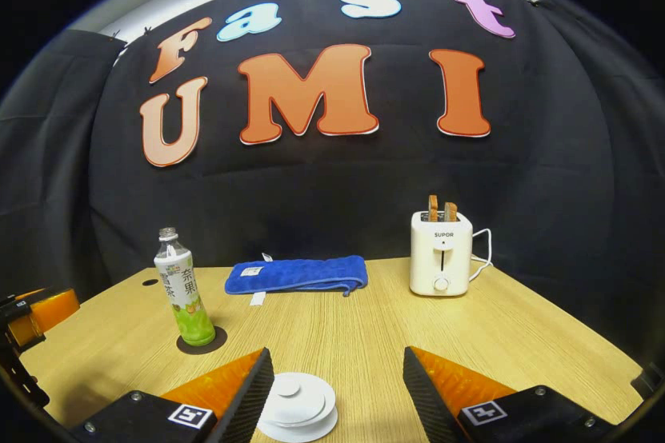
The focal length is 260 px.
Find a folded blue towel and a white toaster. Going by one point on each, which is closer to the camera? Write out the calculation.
Folded blue towel: at (299, 274), depth ≈ 61.2 cm
White toaster: at (441, 253), depth ≈ 47.8 cm
Depths: 47.8 < 61.2
Answer: white toaster
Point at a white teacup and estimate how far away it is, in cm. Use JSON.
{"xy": [297, 409], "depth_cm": 17.7}
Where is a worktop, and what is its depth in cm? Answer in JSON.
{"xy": [364, 330], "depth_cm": 40.9}
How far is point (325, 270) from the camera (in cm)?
63.3
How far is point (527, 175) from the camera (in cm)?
62.7
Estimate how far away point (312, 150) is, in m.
0.663
